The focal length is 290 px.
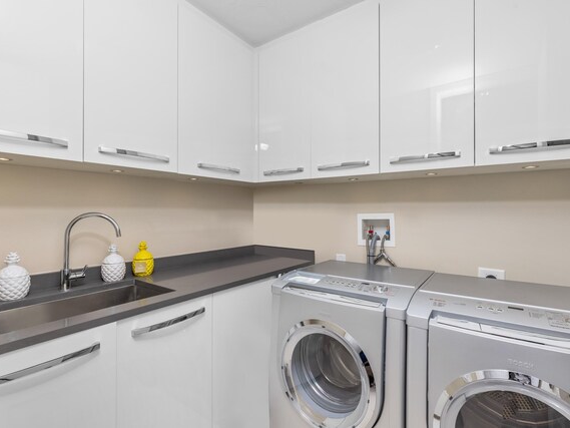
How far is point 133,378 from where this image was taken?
1.05 meters

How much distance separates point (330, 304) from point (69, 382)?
0.90m

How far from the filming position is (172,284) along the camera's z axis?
54.5 inches

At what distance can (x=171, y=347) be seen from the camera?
3.84ft

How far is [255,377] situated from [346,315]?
73cm

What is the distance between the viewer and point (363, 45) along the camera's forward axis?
1.44 metres

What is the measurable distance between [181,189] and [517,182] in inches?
73.7

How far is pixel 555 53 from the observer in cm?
99

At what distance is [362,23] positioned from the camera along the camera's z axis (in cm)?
144

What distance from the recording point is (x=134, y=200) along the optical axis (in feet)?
5.40

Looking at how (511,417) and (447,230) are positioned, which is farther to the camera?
(447,230)

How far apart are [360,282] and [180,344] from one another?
81 centimetres

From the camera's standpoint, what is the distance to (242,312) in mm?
1462

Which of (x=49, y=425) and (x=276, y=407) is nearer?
(x=49, y=425)

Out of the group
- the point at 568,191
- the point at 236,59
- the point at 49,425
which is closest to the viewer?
the point at 49,425

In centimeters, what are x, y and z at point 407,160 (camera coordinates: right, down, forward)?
(57, -25, 131)

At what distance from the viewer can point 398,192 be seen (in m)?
1.69

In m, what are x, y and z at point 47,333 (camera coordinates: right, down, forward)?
(-0.68, 0.34, 0.85)

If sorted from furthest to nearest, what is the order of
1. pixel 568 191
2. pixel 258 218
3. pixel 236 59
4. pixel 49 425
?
pixel 258 218 > pixel 236 59 > pixel 568 191 > pixel 49 425

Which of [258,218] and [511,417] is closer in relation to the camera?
[511,417]

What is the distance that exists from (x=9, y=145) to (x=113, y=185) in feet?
1.94

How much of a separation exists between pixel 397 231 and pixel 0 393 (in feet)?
5.65

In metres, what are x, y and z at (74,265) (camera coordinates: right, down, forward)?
(-1.01, 0.25, 1.43)
